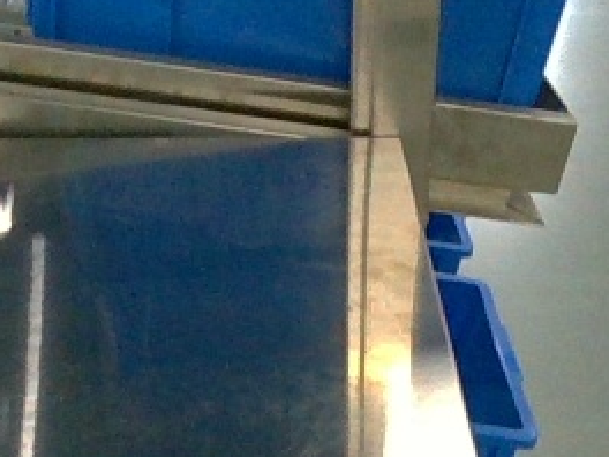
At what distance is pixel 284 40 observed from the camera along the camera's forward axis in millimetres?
805

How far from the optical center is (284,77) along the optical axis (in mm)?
793

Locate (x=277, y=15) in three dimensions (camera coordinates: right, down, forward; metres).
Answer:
(-0.023, -0.180, 0.796)

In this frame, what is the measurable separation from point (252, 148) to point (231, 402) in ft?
1.070

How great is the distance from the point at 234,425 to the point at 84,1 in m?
0.495

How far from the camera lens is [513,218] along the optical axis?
0.871 metres

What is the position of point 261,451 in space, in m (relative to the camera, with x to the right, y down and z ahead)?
(-0.019, 0.100, 0.408)

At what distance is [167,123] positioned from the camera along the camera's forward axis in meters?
0.764

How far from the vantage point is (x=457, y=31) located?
0.791 metres

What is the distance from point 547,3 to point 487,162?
140 mm

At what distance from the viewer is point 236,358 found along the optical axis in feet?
1.555

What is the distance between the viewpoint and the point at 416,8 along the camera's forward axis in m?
0.694

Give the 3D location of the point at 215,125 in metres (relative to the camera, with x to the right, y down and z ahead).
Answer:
(-0.073, -0.083, 0.765)

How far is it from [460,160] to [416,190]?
0.072 m

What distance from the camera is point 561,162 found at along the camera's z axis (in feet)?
2.669

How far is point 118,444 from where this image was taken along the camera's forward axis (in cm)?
41.3
